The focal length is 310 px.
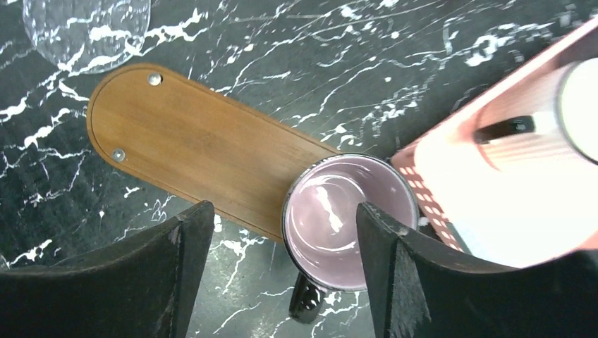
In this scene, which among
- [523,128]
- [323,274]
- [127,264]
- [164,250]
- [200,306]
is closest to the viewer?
[127,264]

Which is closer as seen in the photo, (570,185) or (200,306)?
(200,306)

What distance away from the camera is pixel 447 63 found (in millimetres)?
324

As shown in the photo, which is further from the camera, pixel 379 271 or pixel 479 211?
pixel 479 211

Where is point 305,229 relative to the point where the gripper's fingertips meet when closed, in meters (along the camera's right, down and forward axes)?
(0.013, 0.034, 0.126)

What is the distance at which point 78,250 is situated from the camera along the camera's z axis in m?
0.291

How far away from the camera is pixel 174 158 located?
275 millimetres

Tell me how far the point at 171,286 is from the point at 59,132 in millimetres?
283

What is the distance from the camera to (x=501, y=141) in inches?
10.98

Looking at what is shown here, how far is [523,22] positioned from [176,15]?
0.372 metres

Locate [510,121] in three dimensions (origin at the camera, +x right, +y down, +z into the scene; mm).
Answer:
(161, -39, 232)

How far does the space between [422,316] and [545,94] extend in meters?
0.246

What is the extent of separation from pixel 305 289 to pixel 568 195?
0.312 metres

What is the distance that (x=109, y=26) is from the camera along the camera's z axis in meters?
0.302

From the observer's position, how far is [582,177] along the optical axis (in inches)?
12.78

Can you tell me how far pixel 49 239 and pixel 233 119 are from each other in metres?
0.212

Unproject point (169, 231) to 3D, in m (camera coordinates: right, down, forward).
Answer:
(-0.043, 0.019, 0.100)

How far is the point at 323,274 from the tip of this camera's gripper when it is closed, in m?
0.073

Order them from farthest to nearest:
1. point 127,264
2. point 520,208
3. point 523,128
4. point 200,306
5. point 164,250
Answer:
point 520,208, point 200,306, point 523,128, point 164,250, point 127,264

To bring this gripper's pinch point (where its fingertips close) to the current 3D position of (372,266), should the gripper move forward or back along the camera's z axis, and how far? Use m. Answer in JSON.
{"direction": "back", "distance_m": 0.029}

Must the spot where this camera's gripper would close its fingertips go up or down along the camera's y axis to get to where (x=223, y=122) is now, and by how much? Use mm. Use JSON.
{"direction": "up", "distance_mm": 63}

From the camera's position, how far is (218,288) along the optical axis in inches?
11.71

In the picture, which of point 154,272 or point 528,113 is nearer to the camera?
point 154,272

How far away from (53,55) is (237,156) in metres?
0.211

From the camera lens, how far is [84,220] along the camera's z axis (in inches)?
11.51

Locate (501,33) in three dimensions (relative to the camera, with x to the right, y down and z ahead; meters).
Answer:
(0.221, -0.152, 0.330)

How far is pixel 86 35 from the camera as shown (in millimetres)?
299
